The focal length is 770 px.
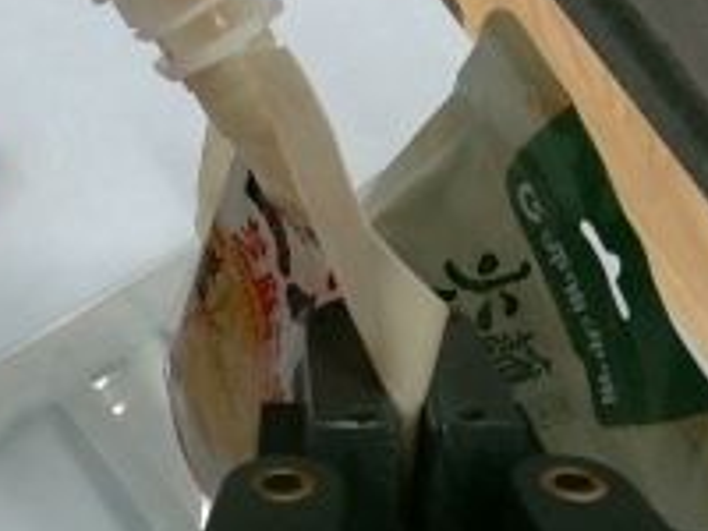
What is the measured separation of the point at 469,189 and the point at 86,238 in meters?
0.156

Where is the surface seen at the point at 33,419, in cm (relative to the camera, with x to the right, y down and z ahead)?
(-11.5, 5.5, 26.8)

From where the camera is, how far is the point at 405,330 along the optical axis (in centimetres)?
9.1

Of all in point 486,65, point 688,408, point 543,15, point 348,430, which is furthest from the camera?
point 543,15

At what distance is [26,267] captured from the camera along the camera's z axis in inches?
11.26

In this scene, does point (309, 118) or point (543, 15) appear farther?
point (543, 15)

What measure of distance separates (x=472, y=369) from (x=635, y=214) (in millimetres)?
367

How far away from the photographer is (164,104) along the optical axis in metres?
0.330

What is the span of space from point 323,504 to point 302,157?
0.040 metres

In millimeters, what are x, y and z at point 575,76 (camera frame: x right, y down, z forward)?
(124, -106, 447)

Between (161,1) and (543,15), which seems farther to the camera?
(543,15)

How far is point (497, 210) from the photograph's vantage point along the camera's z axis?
0.727 ft

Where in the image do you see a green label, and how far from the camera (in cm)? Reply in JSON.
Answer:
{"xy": [575, 288], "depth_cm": 19.8}

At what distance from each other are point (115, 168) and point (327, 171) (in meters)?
0.244

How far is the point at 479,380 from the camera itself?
0.281 ft

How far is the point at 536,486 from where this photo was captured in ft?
0.233

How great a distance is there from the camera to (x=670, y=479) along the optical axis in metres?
0.184

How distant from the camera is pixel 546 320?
21.6 centimetres
